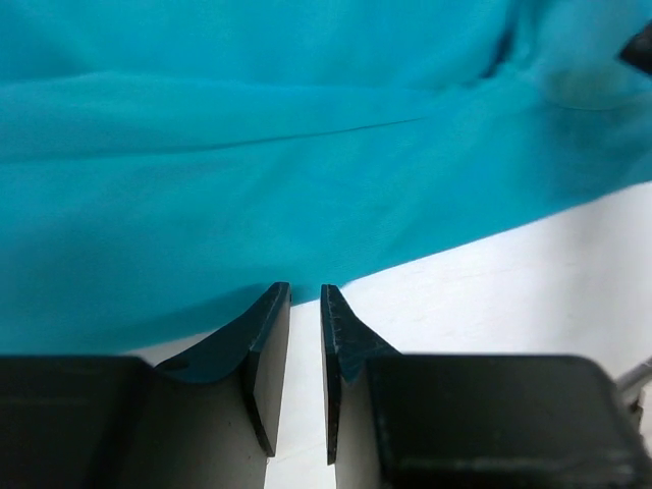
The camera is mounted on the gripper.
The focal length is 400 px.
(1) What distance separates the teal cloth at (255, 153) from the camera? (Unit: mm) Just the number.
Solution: 162
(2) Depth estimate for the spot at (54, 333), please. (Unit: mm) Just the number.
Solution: 136
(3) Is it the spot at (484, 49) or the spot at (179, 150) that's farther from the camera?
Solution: spot at (484, 49)
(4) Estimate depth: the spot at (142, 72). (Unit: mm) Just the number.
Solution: 135
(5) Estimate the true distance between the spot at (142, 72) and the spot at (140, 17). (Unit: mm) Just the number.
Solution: 17
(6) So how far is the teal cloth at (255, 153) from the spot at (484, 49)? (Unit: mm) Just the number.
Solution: 149
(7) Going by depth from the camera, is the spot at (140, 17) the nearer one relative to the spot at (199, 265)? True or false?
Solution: True
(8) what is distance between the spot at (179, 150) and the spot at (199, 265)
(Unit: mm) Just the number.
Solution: 45
